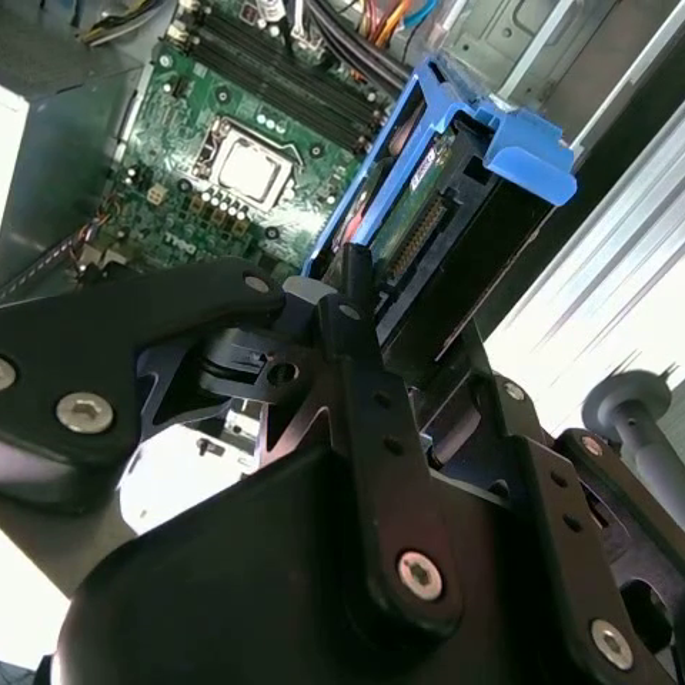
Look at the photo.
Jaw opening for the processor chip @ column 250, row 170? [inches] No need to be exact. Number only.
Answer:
2
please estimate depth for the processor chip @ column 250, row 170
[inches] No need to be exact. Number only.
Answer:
16
